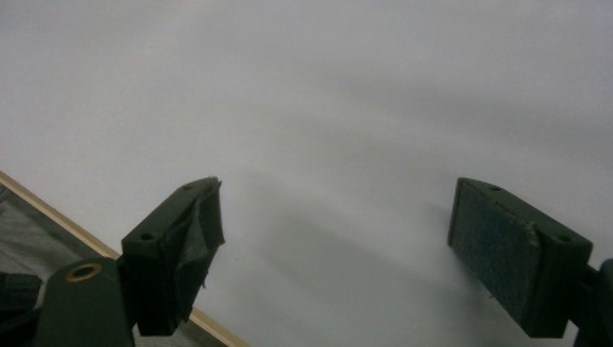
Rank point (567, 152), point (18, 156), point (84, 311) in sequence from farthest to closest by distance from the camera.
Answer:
point (18, 156) → point (567, 152) → point (84, 311)

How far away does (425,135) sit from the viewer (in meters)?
0.122

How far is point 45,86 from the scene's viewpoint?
0.185 meters

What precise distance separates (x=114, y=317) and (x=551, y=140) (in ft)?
0.452

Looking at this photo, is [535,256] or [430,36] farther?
[430,36]

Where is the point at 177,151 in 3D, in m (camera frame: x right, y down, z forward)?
(-0.059, -0.011, 0.145)

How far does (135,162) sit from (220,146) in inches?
1.69

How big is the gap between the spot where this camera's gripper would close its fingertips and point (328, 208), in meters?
0.007

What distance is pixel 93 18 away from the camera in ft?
0.679

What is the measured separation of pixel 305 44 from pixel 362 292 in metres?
0.120

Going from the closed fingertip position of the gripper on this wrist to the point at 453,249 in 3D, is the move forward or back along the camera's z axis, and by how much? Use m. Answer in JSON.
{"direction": "back", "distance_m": 0.024}

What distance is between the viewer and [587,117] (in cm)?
11.2

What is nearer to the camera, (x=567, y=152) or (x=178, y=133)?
(x=567, y=152)

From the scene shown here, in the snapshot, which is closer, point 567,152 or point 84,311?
point 84,311

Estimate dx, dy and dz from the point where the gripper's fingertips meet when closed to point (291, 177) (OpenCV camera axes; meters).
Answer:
(-0.015, -0.007, 0.014)

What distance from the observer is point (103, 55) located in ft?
0.614

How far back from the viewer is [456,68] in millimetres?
133

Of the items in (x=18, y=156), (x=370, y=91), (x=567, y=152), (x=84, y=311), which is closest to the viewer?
(x=84, y=311)

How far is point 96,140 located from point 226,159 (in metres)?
0.075

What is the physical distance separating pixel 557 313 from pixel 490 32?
12.1cm

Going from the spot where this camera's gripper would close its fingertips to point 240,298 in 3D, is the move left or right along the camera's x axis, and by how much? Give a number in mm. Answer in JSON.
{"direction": "left", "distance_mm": 32}

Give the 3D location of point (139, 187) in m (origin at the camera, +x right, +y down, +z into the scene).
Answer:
(-0.074, 0.006, 0.140)

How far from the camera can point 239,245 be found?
11.8cm

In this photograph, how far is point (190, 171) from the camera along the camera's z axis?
138 millimetres

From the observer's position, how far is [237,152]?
0.137m

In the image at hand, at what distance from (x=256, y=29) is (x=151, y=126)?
0.249ft

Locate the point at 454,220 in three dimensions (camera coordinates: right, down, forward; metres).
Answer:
(0.042, 0.013, 0.089)
